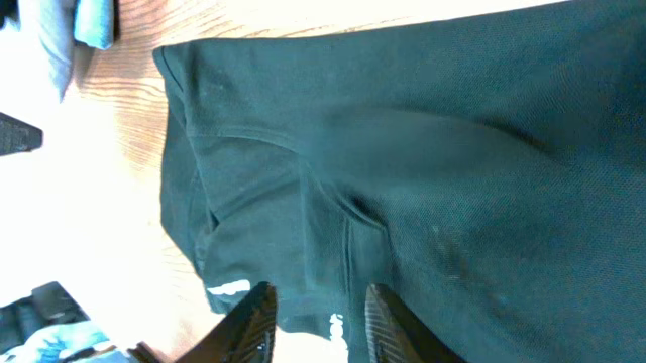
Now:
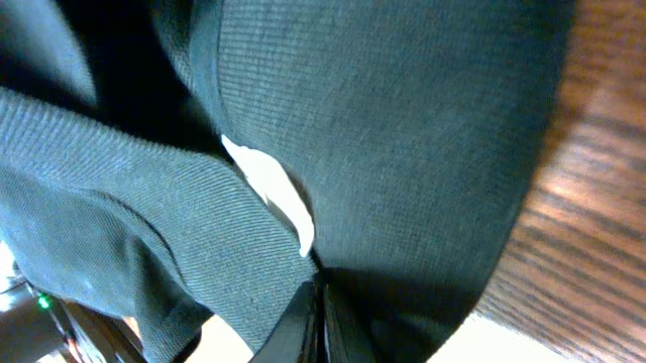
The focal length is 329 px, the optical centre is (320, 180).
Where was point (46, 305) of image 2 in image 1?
out of view
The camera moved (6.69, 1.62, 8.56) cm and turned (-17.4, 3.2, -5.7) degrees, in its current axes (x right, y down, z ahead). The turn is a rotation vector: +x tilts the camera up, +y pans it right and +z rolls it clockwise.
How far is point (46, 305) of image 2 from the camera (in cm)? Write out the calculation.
Same point in image 1: out of view, so can't triangulate
Depth by eye ~ 31.0 cm
